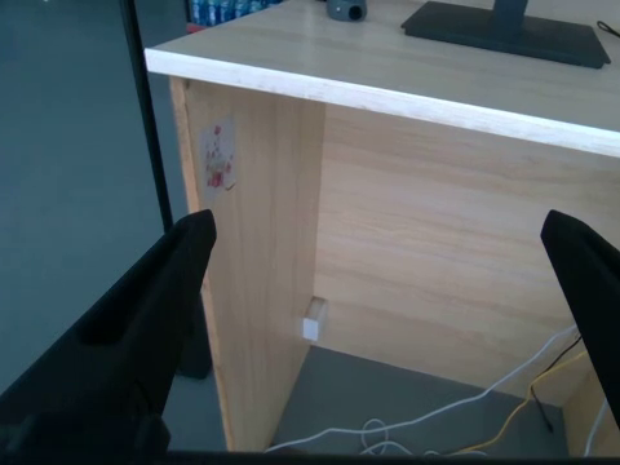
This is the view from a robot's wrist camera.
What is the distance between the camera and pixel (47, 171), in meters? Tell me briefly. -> Looking through the camera, pixel (47, 171) is about 1.950 metres away.
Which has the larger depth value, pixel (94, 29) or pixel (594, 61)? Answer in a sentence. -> Looking at pixel (94, 29) and pixel (594, 61), the one further back is pixel (94, 29).
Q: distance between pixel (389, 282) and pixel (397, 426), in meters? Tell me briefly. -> The distance from pixel (389, 282) to pixel (397, 426) is 0.381 metres.
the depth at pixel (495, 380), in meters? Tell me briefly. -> From the lens, pixel (495, 380) is about 1.089 metres away.
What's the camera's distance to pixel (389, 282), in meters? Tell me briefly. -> The picture puts pixel (389, 282) at a depth of 1.006 metres.
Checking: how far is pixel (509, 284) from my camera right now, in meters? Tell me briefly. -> Measured from the camera, pixel (509, 284) is 0.910 metres away.
